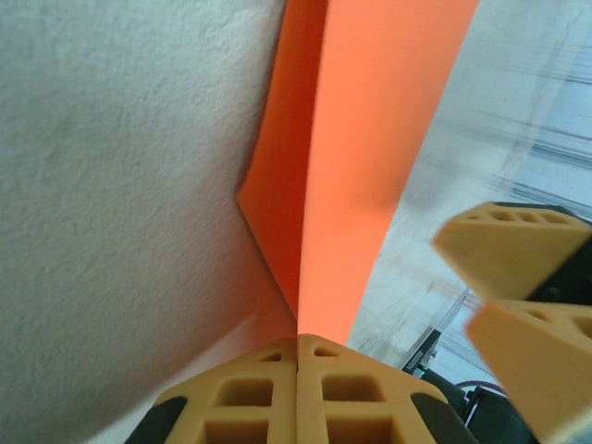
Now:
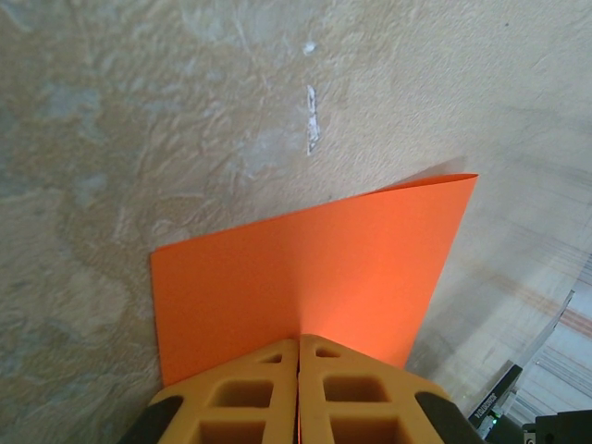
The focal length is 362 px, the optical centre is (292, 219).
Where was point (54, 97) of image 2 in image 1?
out of view
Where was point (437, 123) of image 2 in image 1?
out of view
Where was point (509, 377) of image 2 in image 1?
[431, 339]
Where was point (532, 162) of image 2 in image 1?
[495, 61]
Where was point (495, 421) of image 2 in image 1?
[423, 372]
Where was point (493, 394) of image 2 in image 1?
[420, 351]
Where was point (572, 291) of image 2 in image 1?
hidden
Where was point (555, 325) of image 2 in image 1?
[459, 307]
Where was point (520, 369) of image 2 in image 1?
[439, 333]
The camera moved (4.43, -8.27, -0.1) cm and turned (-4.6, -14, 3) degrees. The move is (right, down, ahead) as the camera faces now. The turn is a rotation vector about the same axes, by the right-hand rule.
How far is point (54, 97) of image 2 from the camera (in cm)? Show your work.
Match in image 1: out of view, so can't triangulate
Estimated depth ≈ 3.9 cm
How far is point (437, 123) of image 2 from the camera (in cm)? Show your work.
Match in image 1: out of view, so can't triangulate
Estimated depth ≈ 9.2 cm
